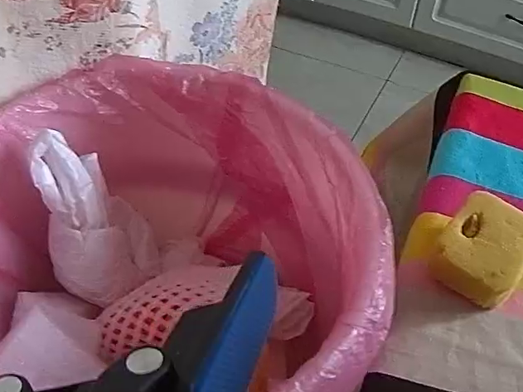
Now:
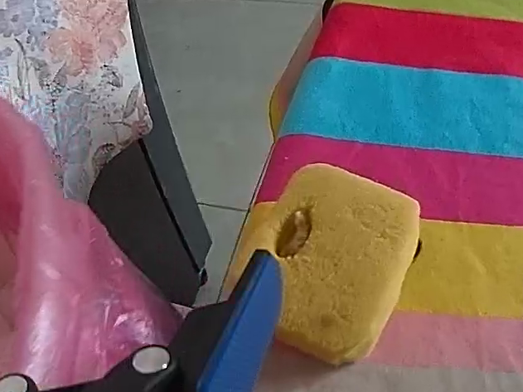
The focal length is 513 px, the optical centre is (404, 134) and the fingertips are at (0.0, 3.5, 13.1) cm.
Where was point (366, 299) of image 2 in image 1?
[513, 268]
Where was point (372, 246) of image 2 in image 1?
[517, 241]
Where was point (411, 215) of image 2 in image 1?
out of view
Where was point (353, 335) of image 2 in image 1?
[504, 287]
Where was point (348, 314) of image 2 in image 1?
[505, 273]
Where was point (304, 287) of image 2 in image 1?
[481, 255]
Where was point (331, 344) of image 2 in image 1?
[495, 288]
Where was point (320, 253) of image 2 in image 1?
[489, 239]
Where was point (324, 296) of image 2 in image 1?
[493, 261]
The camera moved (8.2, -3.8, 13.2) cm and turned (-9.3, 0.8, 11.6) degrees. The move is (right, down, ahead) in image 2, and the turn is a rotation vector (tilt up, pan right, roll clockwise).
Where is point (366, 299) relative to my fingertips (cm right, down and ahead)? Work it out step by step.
Same point in image 1: (513, 268)
Lens distortion: too large to triangulate
Estimated depth ≈ 16.2 cm
Right of the camera ≈ -1.2 cm
Down from the camera ≈ 5.4 cm
From the fingertips = (right, down, depth) - fingertips = (-1.2, 5.4, 16.2) - (0.0, 3.5, 13.1) = (-1.2, 1.9, 3.1) cm
Between the fingers? no
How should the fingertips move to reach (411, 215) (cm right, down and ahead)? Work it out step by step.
Same point in image 1: out of view, so can't triangulate
Estimated depth ≈ 18.6 cm
Right of the camera = (x - centre x) · depth / focal length = (411 - 404) · 18.6 / 513 = 0.3 cm
Down from the camera = (y - centre y) · depth / focal length = (215 - 134) · 18.6 / 513 = 2.9 cm
From the fingertips = (right, down, depth) - fingertips = (0.3, 2.9, 18.6) - (0.0, 3.5, 13.1) = (0.3, -0.6, 5.5) cm
Between the fingers? no
